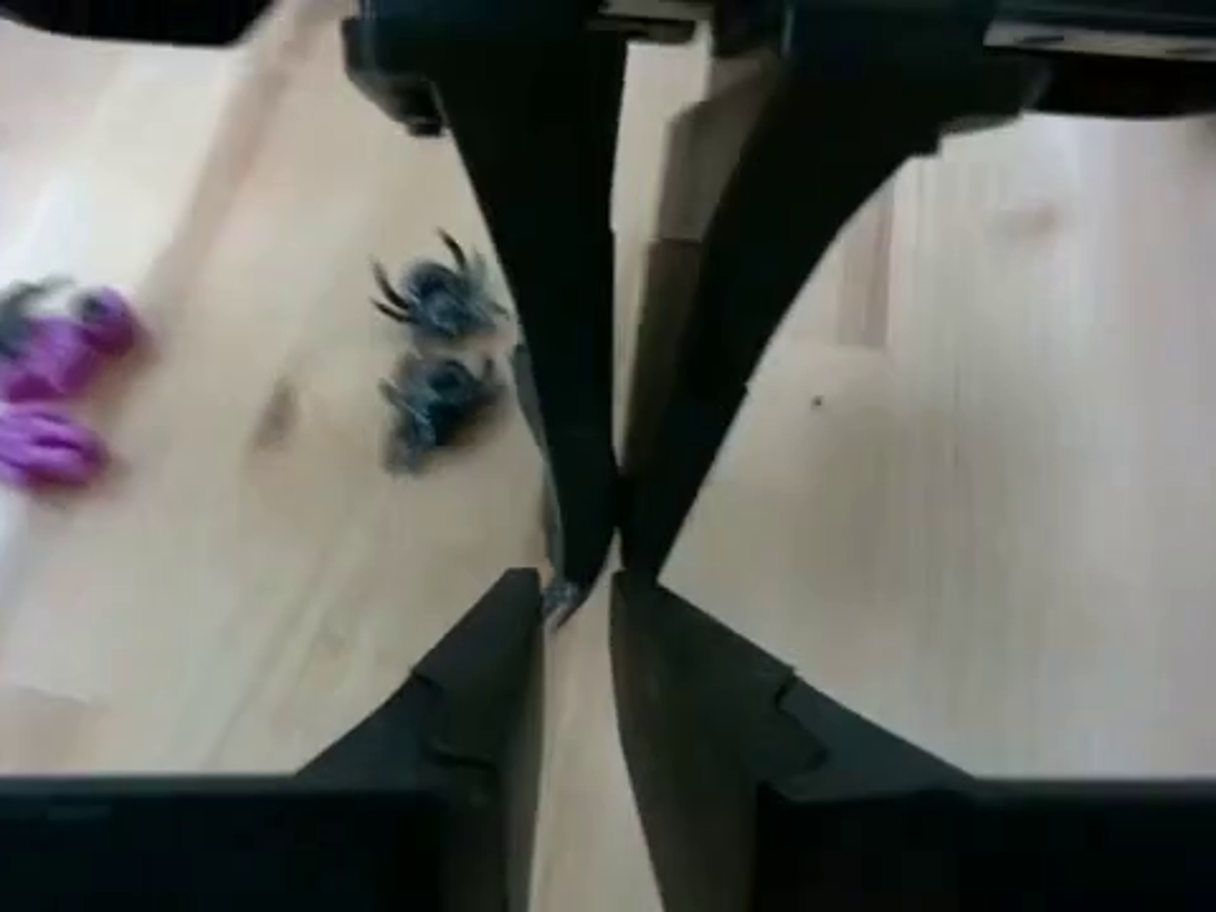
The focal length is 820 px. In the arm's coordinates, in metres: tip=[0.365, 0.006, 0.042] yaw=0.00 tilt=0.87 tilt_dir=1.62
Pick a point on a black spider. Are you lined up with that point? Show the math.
Black spider: at (442, 305)
Spot straight below the gripper: (574, 693)
Offset right in the image ~ -0.027 m
Offset up in the image ~ 0.087 m
Image right, in the arm's axes = (cos(yaw), sin(yaw)) = (cos(0.00), sin(0.00)) = (1.000, 0.000)
Image up, in the arm's axes = (-sin(yaw), cos(yaw)) = (0.000, 1.000)
Move = offset right * image right + offset up * image up = -0.027 * (1.000, 0.000) + 0.087 * (0.000, 1.000) = (-0.027, 0.087) m
Target = tip + move = (0.365, 0.006) + (-0.027, 0.087) = (0.338, 0.093) m
Distance to move = sqrt((-0.027)**2 + 0.087**2) = 0.091 m
Lined up (within 0.02 m)? 0.091 >= 0.02, so no
